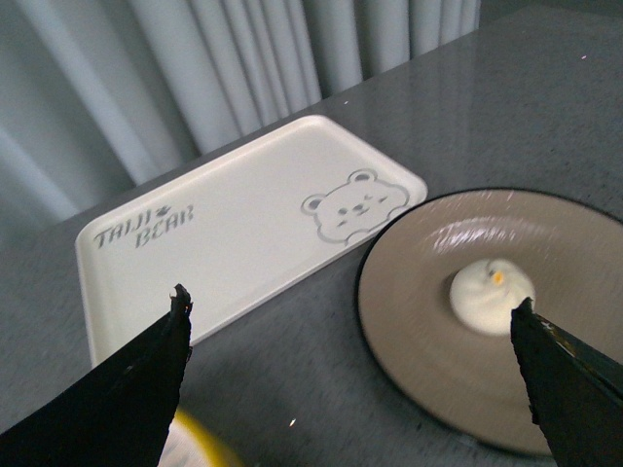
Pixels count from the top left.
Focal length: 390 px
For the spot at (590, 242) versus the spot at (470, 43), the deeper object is the spot at (470, 43).
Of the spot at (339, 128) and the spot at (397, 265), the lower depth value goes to the spot at (397, 265).
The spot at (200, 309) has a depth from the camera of 384 mm.
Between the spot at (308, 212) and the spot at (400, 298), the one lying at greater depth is the spot at (308, 212).
